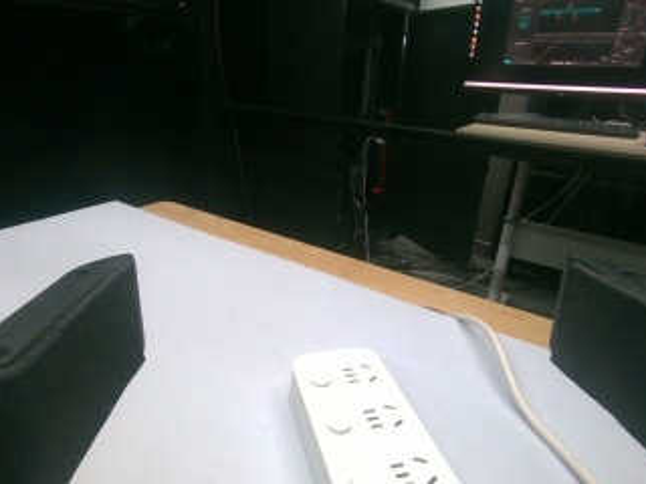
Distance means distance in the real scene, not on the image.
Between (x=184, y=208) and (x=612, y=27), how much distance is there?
139.8cm

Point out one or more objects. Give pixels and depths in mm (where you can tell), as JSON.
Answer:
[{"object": "cable", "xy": [517, 396]}, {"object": "strip", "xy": [364, 418], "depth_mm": 280}]

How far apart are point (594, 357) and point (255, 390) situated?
29.0 cm

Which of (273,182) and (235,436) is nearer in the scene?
(235,436)

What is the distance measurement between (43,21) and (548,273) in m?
2.128

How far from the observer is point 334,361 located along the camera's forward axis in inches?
13.16

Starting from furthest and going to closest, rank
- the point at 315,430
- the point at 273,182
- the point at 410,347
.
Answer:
the point at 273,182, the point at 410,347, the point at 315,430

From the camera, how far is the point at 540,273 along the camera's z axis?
2.099 metres

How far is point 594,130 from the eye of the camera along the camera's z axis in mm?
1306

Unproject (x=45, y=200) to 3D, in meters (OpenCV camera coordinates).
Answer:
(-0.741, -0.111, 1.121)

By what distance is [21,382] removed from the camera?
0.162 feet

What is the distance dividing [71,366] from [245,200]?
173.9 cm

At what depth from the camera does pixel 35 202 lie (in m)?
1.100

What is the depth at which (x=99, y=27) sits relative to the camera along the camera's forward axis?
115.0 centimetres

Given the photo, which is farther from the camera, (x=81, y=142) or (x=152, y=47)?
(x=152, y=47)

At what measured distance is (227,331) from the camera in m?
0.407

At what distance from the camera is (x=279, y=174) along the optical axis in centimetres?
176.5

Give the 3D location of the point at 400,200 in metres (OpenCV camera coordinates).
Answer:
(0.412, -0.222, 2.385)
